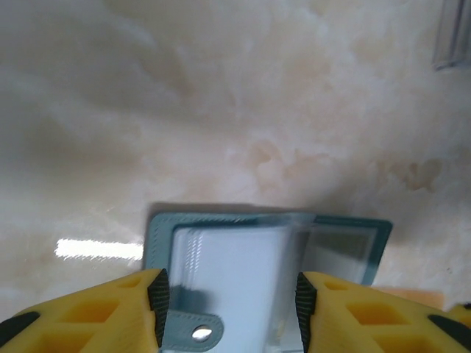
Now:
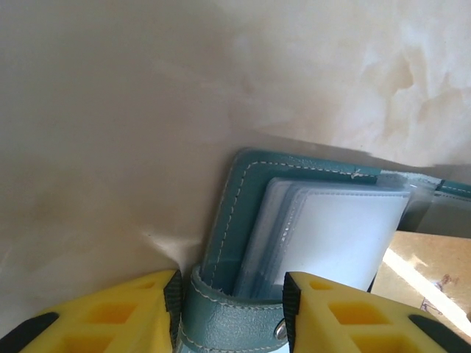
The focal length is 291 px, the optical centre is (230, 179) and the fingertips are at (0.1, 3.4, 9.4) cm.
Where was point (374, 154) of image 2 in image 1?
[257, 204]
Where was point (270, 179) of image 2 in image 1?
[174, 229]
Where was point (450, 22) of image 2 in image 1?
[285, 122]
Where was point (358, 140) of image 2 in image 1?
[241, 197]
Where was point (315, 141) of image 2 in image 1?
[207, 202]
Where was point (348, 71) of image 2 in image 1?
[218, 160]
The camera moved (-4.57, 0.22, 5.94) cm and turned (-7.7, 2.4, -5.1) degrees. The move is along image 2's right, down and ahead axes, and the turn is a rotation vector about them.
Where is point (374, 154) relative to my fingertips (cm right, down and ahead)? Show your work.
Match in image 1: (257, 204)
Lens distortion: small
With the camera's turn undone = (257, 204) rotated by (7.7, -2.4, 5.1) degrees = (244, 167)
Shift in x = 244 - 374 = -130 px
Pixels from centre = 244 - 230 = 14 px
Depth = (focal length * move right - pixels from centre * move ahead) / shift = (291 * (-4.57) - 14 * 5.94) / (-130) = (-1329.87 - 83.16) / (-130) = -1413.03 / (-130) = 10.9 cm
Right of the camera = (x - centre x) * depth / focal length = (374 - 230) * 10.9 / 291 = 5.4 cm
Down from the camera = (y - centre y) * depth / focal length = (154 - 179) * 10.9 / 291 = -0.9 cm
From the fingertips = (right, down, depth) - fingertips = (5.4, -0.9, 10.9) - (0.1, 3.4, 9.4) = (5.3, -4.3, 1.5) cm
Between the fingers? no
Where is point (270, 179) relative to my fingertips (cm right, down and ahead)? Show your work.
Match in image 1: (174, 229)
Lens distortion: small
With the camera's turn undone = (174, 229) rotated by (7.7, -2.4, 5.1) degrees = (160, 184)
Shift in x = 160 - 270 = -110 px
Pixels from centre = 160 - 230 = -70 px
Depth = (focal length * move right - pixels from centre * move ahead) / shift = (291 * (-4.57) - (-70) * 5.94) / (-110) = (-1329.87 - (-415.8)) / (-110) = -914.07 / (-110) = 8.3 cm
Right of the camera = (x - centre x) * depth / focal length = (270 - 230) * 8.3 / 291 = 1.1 cm
Down from the camera = (y - centre y) * depth / focal length = (179 - 179) * 8.3 / 291 = 0.0 cm
From the fingertips = (right, down, depth) - fingertips = (1.1, 0.0, 8.3) - (0.1, 3.4, 9.4) = (1.0, -3.4, -1.1) cm
Between the fingers? no
